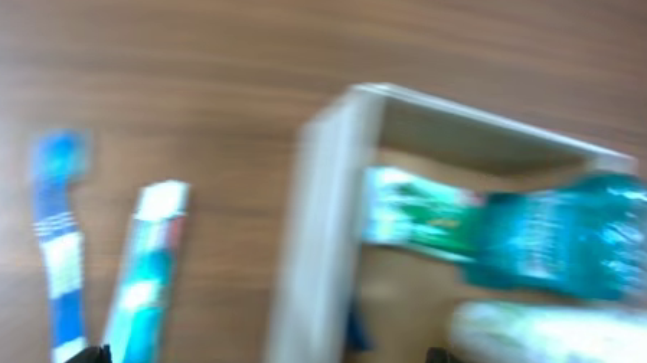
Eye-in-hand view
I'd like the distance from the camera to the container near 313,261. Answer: 275 mm
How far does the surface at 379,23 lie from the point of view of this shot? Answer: 408 mm
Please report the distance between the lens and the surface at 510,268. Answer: 330 mm
